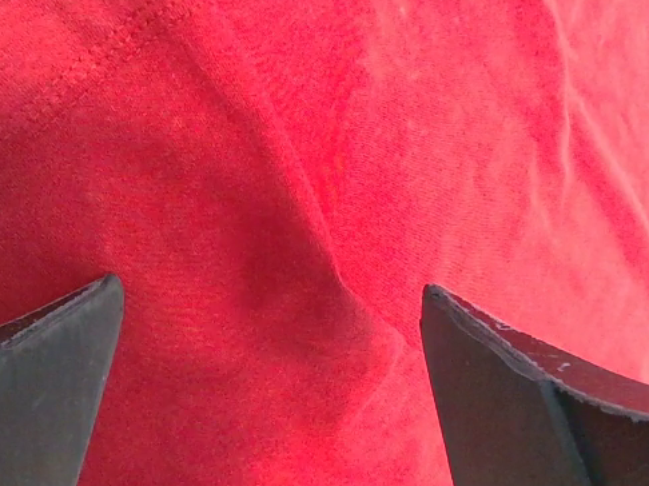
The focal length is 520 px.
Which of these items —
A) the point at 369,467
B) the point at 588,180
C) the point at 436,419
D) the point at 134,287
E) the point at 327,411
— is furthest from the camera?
the point at 588,180

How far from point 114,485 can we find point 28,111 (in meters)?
0.112

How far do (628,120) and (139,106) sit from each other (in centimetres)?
26.6

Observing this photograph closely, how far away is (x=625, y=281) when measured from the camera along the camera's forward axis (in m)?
0.326

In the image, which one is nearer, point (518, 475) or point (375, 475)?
point (518, 475)

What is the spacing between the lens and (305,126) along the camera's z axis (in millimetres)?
173

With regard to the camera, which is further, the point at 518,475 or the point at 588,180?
the point at 588,180

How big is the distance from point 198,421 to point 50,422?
0.071 m

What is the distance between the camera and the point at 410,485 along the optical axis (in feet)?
0.797

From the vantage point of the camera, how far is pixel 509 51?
225 millimetres

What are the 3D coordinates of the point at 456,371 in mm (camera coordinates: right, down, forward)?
(29, 29, 119)

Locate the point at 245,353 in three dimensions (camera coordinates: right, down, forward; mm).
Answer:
(-26, 36, 173)

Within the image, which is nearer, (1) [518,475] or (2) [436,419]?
(1) [518,475]

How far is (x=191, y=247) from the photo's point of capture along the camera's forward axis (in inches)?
6.09

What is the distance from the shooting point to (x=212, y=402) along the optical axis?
0.171 metres

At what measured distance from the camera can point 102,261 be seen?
0.143m

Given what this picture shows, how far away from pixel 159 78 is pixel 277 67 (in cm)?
4.0

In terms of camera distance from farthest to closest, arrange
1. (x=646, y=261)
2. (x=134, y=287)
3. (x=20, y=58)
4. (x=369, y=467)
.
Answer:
(x=646, y=261), (x=369, y=467), (x=134, y=287), (x=20, y=58)

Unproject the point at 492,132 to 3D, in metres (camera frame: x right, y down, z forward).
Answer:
(0.072, -0.048, 0.230)

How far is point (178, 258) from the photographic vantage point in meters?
0.154

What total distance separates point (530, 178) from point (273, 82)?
14.4 centimetres

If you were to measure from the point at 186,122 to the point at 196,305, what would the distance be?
56 millimetres

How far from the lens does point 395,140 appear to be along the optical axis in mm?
198
